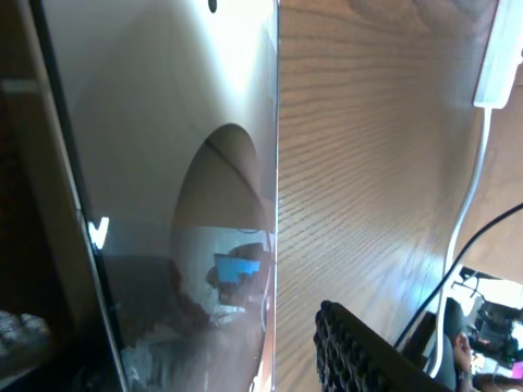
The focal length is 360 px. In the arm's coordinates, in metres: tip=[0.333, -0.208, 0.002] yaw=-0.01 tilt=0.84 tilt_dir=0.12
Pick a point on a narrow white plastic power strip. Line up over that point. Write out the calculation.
Narrow white plastic power strip: at (511, 22)
Where the gripper would land: (201, 305)
Error right in the picture ≈ 0.403 m
Error up in the picture ≈ 0.105 m
Picture right, in the arm's axes = (cos(yaw), sin(yaw)) = (cos(-0.01), sin(-0.01)) = (1.000, -0.010)
Picture up, in the arm's axes = (-sin(yaw), cos(yaw)) = (0.010, 1.000)
Move = error right × picture right + error up × picture up = 0.403 × (1.000, -0.010) + 0.105 × (0.010, 1.000) = (0.404, 0.101) m
Goal = tip + move = (0.333, -0.208) + (0.404, 0.101) = (0.737, -0.107) m
Length of the move = √(0.404² + 0.101²) = 0.416 m
Already lined up (within 0.02 m)? 0.416 ≥ 0.02, so no
